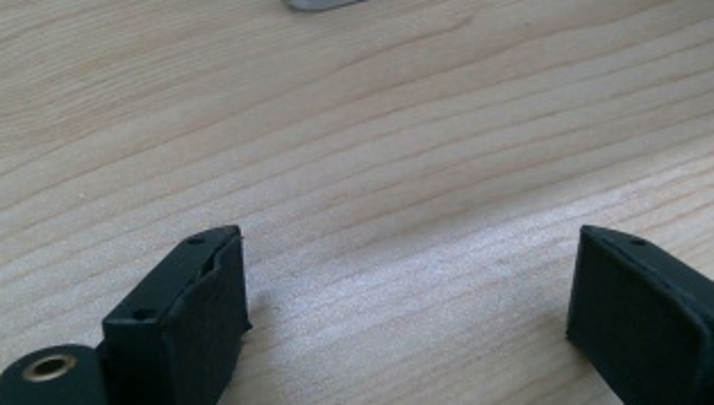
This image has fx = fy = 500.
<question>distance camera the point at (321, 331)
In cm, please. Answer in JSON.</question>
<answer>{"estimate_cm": 10.5}</answer>
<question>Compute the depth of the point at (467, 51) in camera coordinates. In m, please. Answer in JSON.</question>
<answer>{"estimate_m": 0.150}</answer>
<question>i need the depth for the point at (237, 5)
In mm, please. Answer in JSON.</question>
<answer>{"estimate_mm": 162}</answer>
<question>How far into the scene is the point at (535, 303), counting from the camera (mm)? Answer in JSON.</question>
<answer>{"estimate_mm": 107}</answer>
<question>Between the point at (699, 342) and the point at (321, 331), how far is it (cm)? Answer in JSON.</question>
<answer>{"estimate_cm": 6.8}</answer>
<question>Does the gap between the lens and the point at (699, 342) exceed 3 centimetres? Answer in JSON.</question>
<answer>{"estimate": true}</answer>
